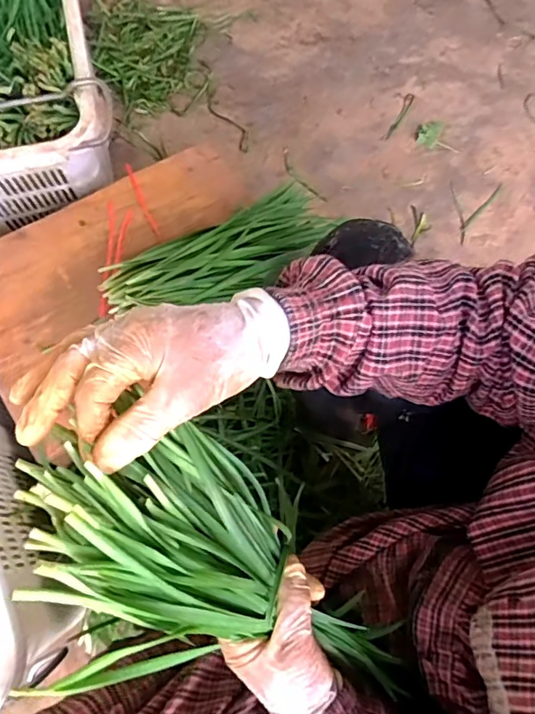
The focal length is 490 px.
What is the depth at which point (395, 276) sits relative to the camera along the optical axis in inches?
13.61

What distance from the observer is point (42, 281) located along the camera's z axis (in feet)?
2.293

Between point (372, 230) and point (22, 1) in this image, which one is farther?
point (22, 1)

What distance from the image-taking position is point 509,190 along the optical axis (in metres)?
1.093

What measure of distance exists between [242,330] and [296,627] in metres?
0.219

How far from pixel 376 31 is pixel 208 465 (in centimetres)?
126.5

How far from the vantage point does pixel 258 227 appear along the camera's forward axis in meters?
0.711

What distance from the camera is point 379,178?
1.089 meters

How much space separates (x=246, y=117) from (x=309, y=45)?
0.265 metres

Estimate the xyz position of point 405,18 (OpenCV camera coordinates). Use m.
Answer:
(0.348, -0.852, 1.239)

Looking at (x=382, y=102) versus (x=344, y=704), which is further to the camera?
(x=382, y=102)

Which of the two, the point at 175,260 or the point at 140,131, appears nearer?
the point at 175,260

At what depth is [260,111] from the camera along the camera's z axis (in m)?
1.142

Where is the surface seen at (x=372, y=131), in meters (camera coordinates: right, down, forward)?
(0.243, -0.523, 1.141)

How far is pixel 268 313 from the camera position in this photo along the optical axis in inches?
12.39

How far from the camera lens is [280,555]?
38.1cm

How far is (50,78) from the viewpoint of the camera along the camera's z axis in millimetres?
704

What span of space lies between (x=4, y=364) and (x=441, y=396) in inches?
21.73

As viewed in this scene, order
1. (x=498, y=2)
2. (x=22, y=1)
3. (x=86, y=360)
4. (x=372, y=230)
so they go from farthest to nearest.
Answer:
(x=498, y=2), (x=22, y=1), (x=372, y=230), (x=86, y=360)

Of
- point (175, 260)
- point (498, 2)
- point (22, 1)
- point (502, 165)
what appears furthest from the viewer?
point (498, 2)

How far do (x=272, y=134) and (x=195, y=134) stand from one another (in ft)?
0.584

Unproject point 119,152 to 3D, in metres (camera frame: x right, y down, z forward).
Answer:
(-0.330, -0.456, 1.097)

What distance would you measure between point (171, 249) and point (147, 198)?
0.117 metres
